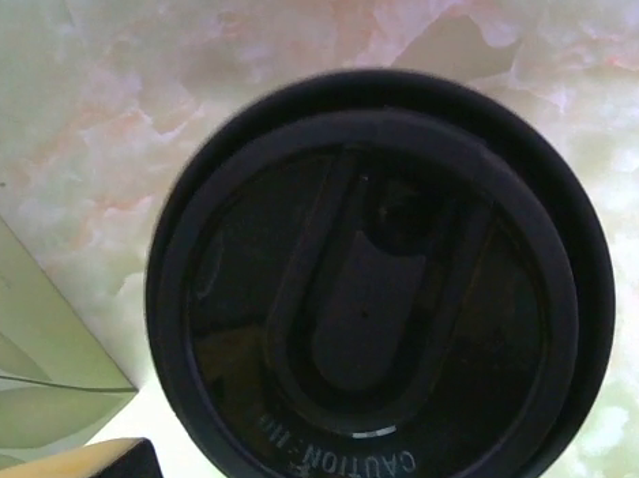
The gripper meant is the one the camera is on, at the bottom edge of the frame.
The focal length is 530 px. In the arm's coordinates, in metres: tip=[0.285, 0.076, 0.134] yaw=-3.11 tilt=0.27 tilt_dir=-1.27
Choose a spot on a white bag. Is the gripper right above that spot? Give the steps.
White bag: at (14, 371)
Going straight down, the gripper lands at: (427, 285)
Error right in the picture ≈ -0.134 m
Error up in the picture ≈ -0.014 m
Picture right, in the arm's axes = (cos(yaw), sin(yaw)) = (cos(-3.11), sin(-3.11)) = (-1.000, -0.032)
Picture up, in the arm's axes = (-sin(yaw), cos(yaw)) = (0.032, -1.000)
Move = error right · picture right + error up · picture up = -0.134 · (-1.000, -0.032) + (-0.014) · (0.032, -1.000) = (0.134, 0.018) m
Goal = tip + move = (0.285, 0.076) + (0.134, 0.018) = (0.419, 0.094) m
Length of the move = √(0.134² + 0.018²) = 0.135 m
Lined up (within 0.02 m)? 0.135 ≥ 0.02, so no
